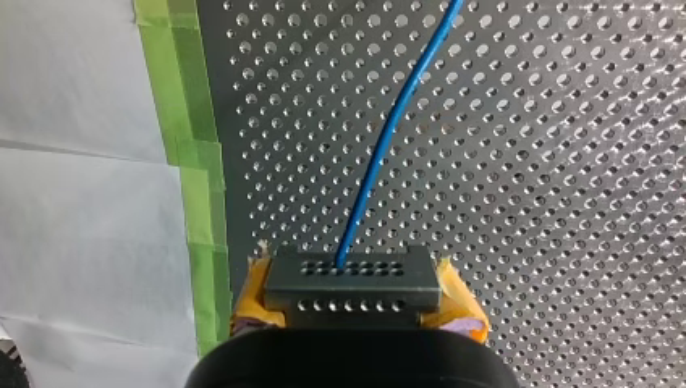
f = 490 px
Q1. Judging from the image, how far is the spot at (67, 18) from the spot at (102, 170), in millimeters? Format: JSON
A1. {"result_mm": 133}

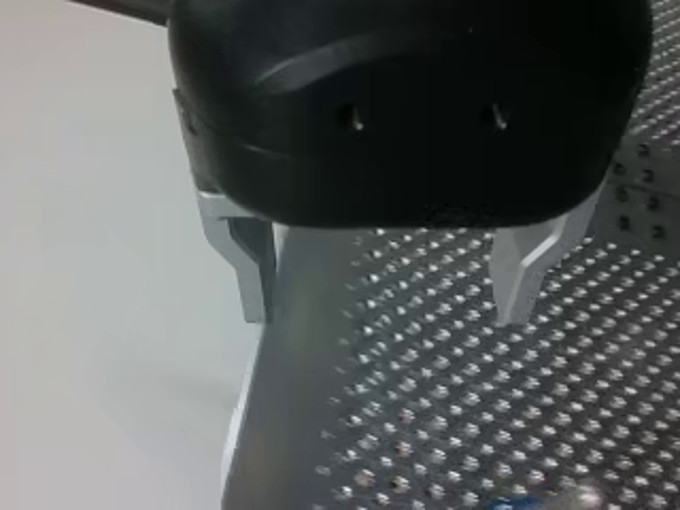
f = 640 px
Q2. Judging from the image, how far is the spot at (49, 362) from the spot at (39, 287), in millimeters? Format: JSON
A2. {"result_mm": 50}

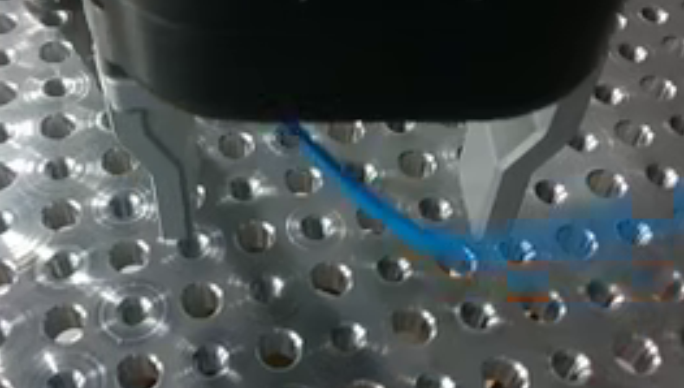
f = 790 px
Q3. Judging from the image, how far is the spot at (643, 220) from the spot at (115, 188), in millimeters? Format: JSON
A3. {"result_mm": 124}

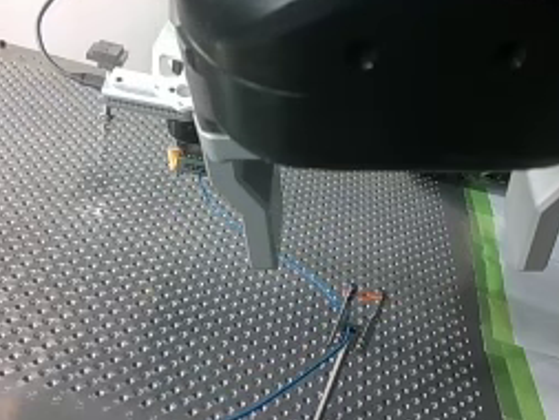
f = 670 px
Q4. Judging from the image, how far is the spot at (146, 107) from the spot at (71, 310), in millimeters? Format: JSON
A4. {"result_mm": 211}

